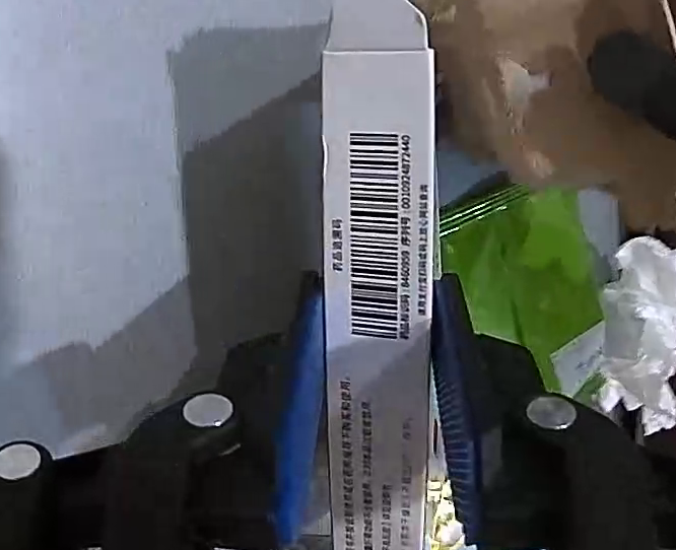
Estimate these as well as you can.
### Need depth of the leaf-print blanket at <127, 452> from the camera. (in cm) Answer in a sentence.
I can't answer that: there isn't a leaf-print blanket in the photo.

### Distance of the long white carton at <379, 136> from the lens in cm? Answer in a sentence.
Relative to the camera, the long white carton at <379, 136> sits at a depth of 9.9 centimeters.

